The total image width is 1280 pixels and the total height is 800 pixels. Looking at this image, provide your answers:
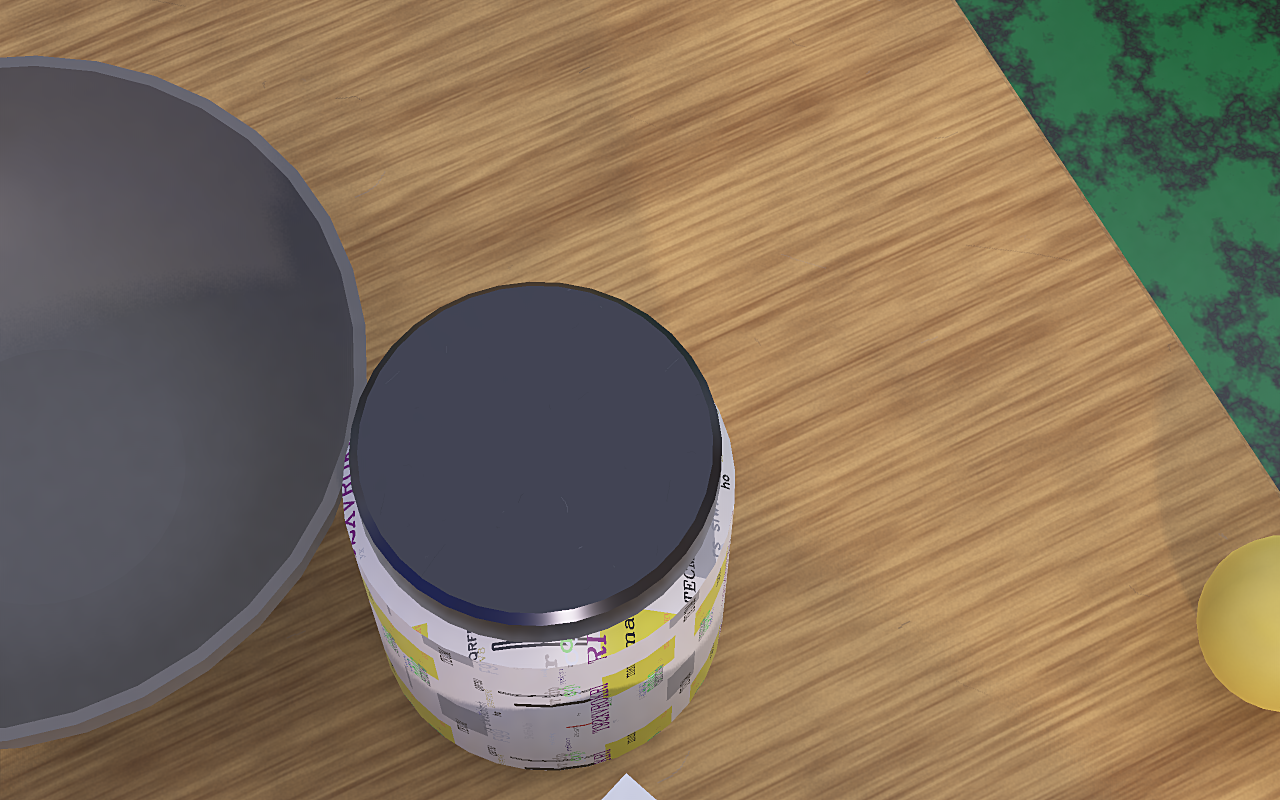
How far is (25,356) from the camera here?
2.032 feet

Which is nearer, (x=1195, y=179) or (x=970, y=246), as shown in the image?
(x=970, y=246)

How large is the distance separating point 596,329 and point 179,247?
15.6 cm

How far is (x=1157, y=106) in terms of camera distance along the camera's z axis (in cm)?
139.7

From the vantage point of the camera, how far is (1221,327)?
1338 millimetres

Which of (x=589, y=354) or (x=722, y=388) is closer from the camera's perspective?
(x=589, y=354)

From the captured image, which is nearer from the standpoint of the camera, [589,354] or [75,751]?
[589,354]

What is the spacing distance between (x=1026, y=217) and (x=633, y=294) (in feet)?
0.36

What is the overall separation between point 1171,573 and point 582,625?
185 mm

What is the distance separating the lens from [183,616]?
58.0 centimetres

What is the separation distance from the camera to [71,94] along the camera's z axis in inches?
23.41

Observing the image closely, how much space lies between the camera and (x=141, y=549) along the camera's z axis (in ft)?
1.96

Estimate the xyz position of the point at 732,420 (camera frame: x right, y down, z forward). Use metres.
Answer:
(0.024, 0.005, 0.616)

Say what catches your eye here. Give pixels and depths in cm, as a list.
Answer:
- jar [542, 522]: 49.0 cm

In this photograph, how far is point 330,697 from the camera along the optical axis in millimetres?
586

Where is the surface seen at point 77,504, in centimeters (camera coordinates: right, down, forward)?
(-14.4, 2.7, 60.2)

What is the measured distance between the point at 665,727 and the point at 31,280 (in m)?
0.21

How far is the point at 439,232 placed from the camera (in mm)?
639
